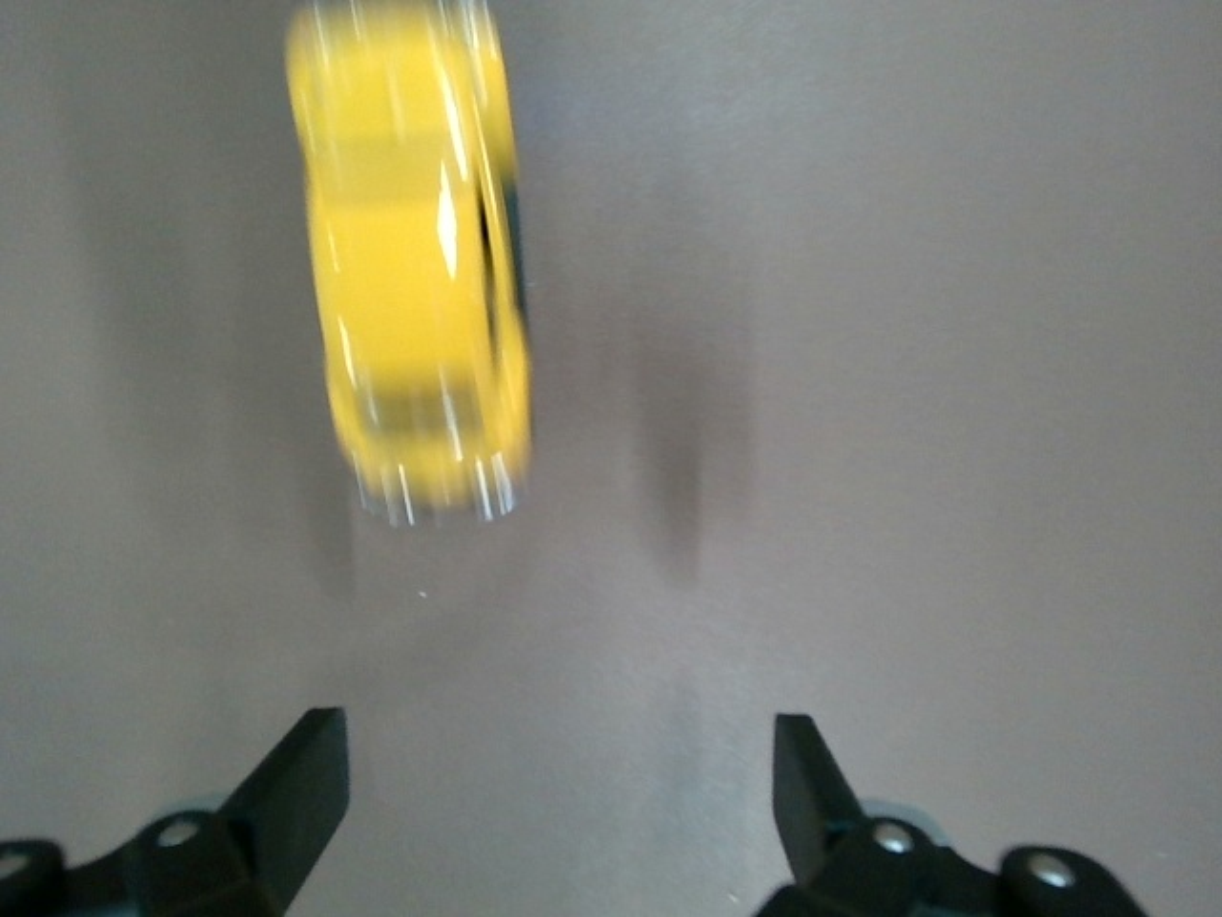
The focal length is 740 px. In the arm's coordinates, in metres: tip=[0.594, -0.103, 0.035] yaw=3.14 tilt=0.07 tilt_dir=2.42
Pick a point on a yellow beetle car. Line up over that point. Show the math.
Yellow beetle car: pixel (396, 85)
Going straight down, the gripper lands at: (567, 666)
Error right in the picture ≈ -0.027 m
Error up in the picture ≈ 0.131 m
Picture right, in the arm's axes = (cos(yaw), sin(yaw)) = (cos(3.14), sin(3.14)) = (-1.000, 0.002)
Picture up, in the arm's axes = (-sin(yaw), cos(yaw)) = (-0.002, -1.000)
Move = error right × picture right + error up × picture up = -0.027 × (-1.000, 0.002) + 0.131 × (-0.002, -1.000) = (0.027, -0.131) m
New position = tip + move = (0.594, -0.103) + (0.027, -0.131) = (0.621, -0.234) m
Length of the move = √(0.027² + (-0.131)²) = 0.134 m
Already lined up (within 0.02 m)? 0.134 ≥ 0.02, so no
